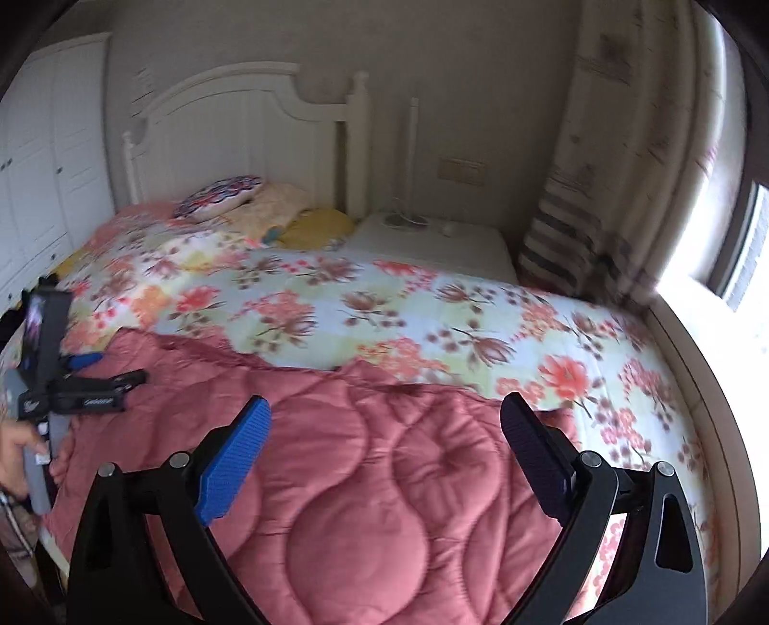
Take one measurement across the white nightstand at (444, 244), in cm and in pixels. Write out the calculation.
Real size: about 50.7 cm
Endpoints: (357, 228), (509, 257)
Apparent size = sqrt((509 - 357)^2 + (257 - 228)^2) = 155 px
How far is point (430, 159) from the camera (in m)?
0.95
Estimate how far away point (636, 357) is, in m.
0.33
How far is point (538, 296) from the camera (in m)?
0.43
